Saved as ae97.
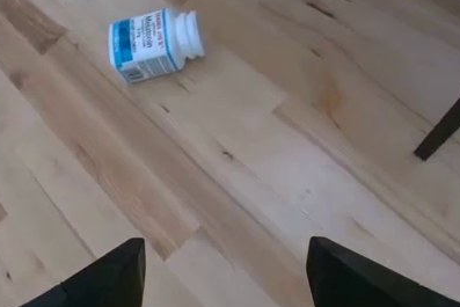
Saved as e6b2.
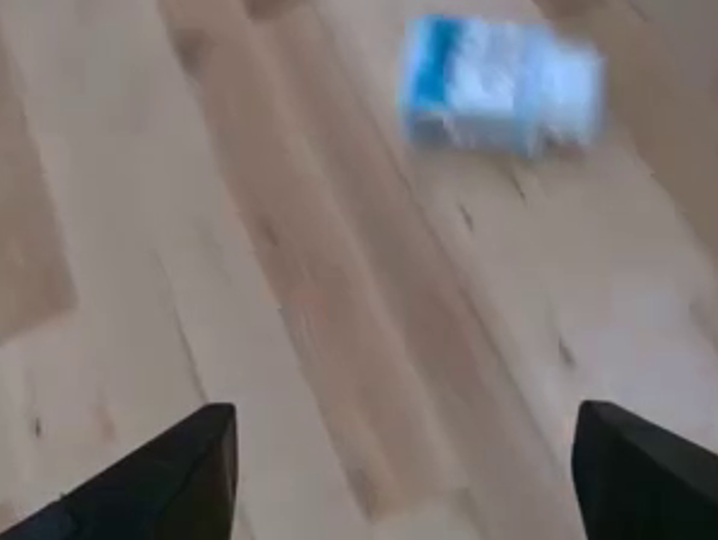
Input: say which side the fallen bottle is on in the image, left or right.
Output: right
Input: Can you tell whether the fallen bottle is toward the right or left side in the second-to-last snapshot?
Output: left
